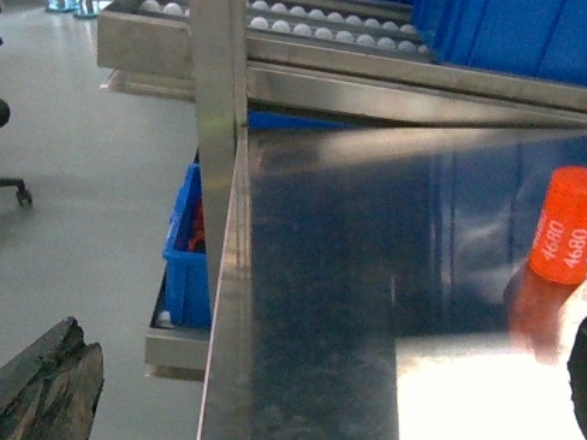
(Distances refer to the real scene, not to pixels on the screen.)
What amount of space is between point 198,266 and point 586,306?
655 mm

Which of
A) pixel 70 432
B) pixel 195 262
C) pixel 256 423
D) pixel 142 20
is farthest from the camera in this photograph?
pixel 195 262

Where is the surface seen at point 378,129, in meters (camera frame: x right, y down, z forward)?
(0.109, -0.117, 0.734)

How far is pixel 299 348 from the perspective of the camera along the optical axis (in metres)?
0.392

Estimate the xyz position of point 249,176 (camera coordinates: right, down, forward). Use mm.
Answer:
(-48, -48, 614)

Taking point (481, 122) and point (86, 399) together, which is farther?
point (481, 122)

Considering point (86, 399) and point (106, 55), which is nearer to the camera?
point (86, 399)

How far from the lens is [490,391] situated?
0.362 m

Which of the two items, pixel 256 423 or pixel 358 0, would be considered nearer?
pixel 256 423

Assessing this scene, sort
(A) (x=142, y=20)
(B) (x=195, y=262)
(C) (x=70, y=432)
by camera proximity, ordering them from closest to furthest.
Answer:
(C) (x=70, y=432) → (A) (x=142, y=20) → (B) (x=195, y=262)

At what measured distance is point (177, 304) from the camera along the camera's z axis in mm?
1021

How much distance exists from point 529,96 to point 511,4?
0.415 ft

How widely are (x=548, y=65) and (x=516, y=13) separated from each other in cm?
9.3

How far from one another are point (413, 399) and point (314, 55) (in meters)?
0.512

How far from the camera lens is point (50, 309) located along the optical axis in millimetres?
1596

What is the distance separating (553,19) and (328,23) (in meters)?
0.405

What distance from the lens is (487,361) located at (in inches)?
15.10

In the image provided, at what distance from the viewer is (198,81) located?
0.697 m

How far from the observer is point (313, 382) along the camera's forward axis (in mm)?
365

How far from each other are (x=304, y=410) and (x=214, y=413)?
0.179ft

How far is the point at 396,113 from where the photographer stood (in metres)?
0.746

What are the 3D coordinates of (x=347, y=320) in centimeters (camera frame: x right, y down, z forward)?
(3.9, 7.4, 41.7)

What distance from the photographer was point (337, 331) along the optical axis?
40.7cm
